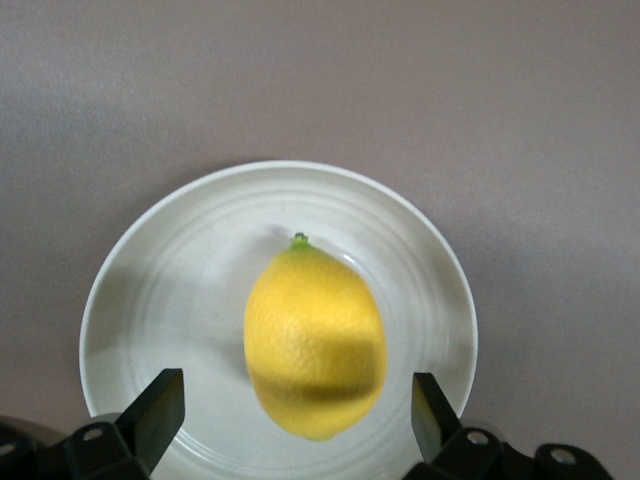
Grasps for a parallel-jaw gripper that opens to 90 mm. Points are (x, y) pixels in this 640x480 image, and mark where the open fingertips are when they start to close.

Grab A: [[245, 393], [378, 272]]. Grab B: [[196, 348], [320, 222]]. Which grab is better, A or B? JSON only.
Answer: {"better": "A", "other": "slips"}

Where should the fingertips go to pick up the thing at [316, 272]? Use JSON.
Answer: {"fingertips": [[225, 340], [403, 328]]}

